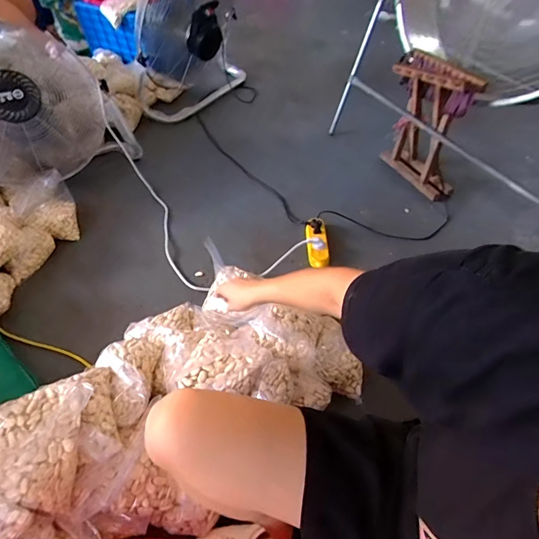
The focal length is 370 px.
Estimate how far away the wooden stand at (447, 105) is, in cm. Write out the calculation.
Edge pixels: (445, 61), (406, 181)
Physical size ≈ 40.5 cm
Apparent size = √((445 − 406)² + (181 − 61)²) = 126 px
Depth = focal length × physical size / apparent size = 370 × 40.5 / 126 = 118.9 cm
